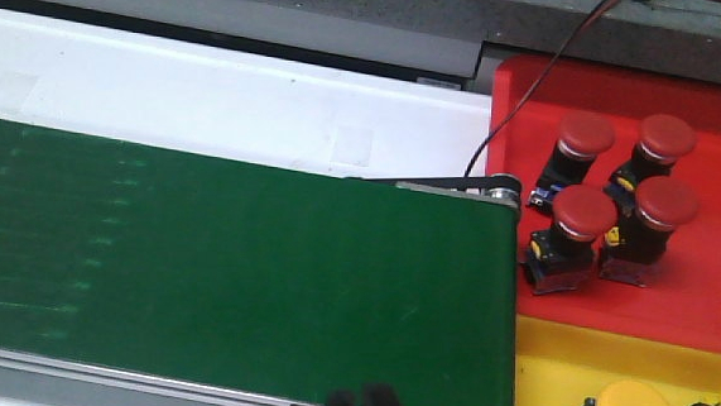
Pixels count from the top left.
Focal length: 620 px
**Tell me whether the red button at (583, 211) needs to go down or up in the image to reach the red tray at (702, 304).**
down

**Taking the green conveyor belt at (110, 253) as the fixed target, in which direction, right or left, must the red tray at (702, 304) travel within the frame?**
left

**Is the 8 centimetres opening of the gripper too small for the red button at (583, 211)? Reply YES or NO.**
NO

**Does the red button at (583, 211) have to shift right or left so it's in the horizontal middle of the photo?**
left

